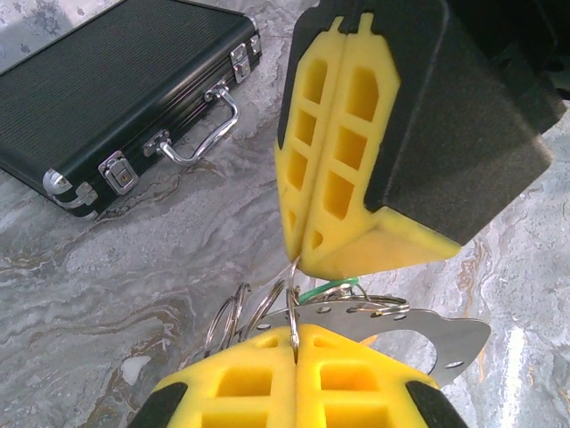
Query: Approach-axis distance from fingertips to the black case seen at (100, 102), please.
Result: Something like 28.0 centimeters.
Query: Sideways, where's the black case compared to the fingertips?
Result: 18.9 centimeters to the left.
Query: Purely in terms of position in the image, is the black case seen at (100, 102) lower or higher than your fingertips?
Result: The black case seen at (100, 102) is higher in the image.
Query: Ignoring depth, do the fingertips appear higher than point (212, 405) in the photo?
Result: Yes.
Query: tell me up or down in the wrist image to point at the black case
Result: Move up in the image.
